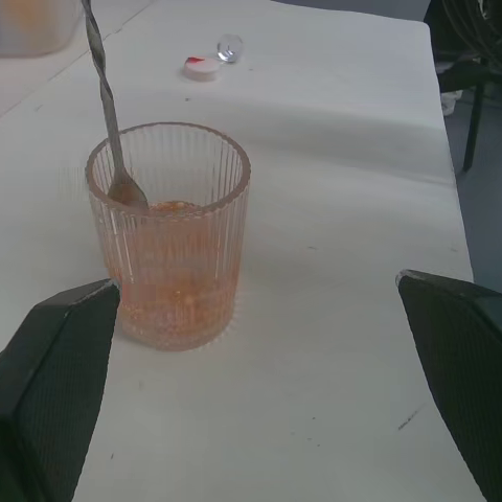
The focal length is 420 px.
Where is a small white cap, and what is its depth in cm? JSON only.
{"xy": [198, 68], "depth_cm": 43.0}
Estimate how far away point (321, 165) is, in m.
0.338
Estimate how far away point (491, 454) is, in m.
0.068
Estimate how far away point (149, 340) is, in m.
0.212
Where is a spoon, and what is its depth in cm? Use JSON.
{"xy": [126, 192], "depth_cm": 18.1}
